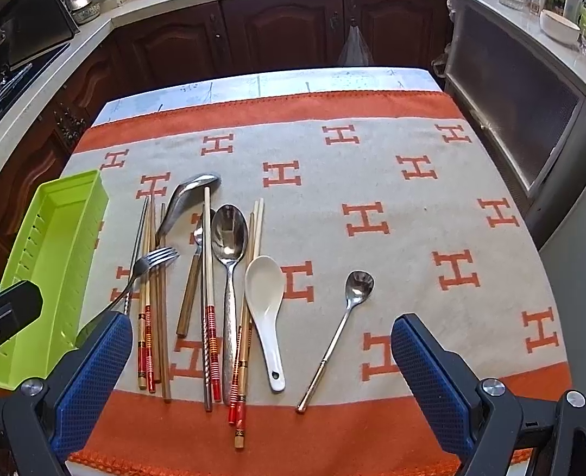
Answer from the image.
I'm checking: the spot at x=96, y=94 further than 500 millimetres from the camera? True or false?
true
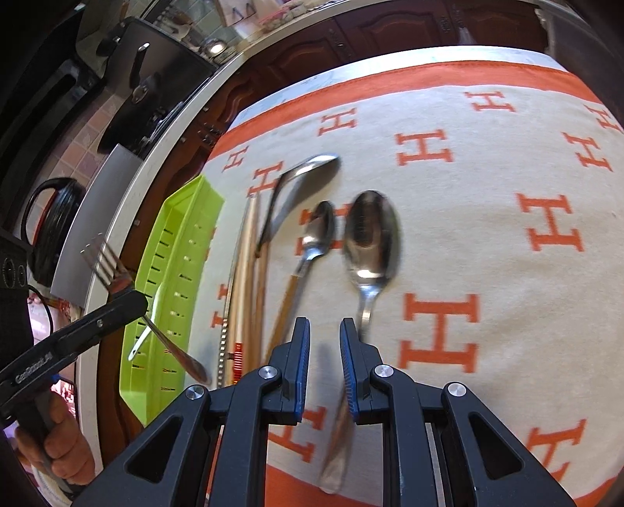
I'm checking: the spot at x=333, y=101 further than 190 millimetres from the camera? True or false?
true
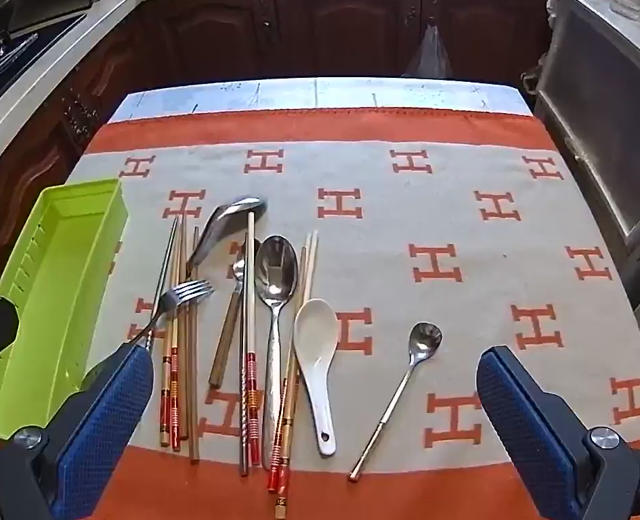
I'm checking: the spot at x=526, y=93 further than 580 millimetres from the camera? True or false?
true
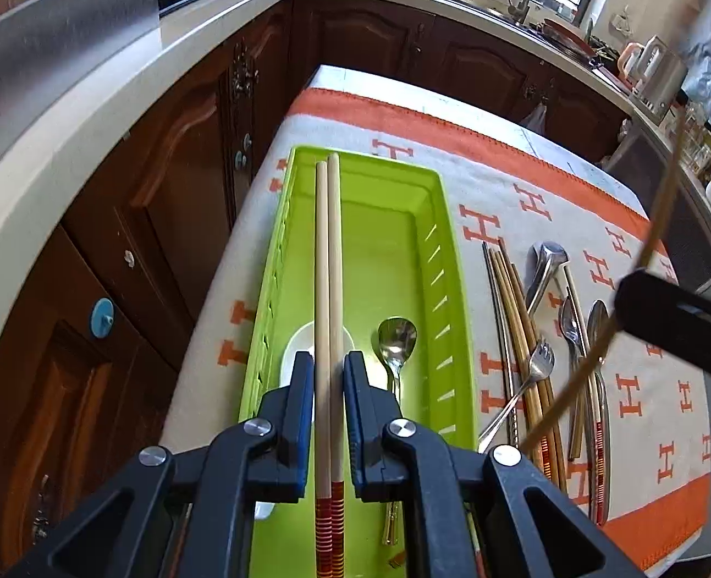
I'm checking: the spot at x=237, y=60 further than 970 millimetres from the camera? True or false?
false
